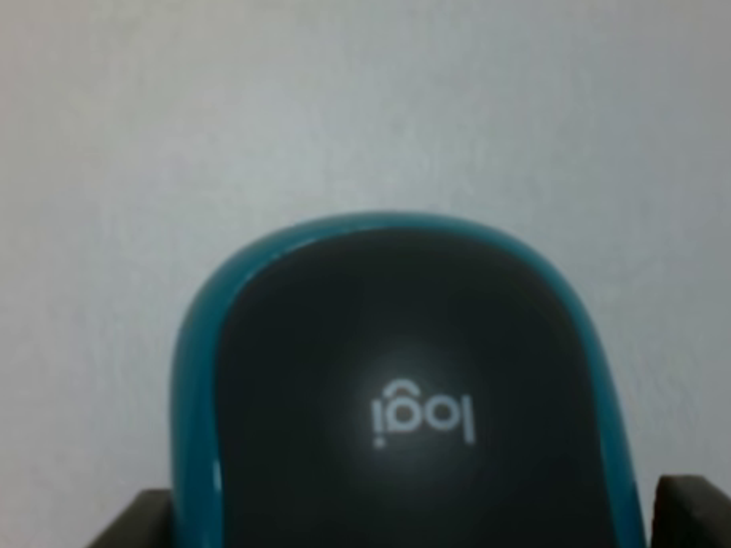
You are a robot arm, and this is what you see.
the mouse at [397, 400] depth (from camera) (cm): 10.5
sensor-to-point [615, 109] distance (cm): 16.1
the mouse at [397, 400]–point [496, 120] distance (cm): 6.8
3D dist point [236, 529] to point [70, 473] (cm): 4.5
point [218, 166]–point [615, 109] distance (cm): 6.5
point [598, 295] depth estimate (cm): 15.1
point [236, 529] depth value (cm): 10.1
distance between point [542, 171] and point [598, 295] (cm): 2.2
